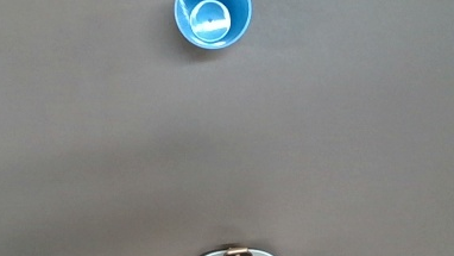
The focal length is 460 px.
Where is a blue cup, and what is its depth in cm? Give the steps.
Location: (212, 6)
Edge pixels: (175, 8), (251, 8)
Apparent size = 251 − 175 = 76 px
True size ≈ 8.5 cm
Depth = focal length × true size / apparent size = 460 × 8.5 / 76 = 51.4 cm
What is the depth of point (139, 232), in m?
0.646
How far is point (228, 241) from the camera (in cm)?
64.8
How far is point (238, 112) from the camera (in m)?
0.617
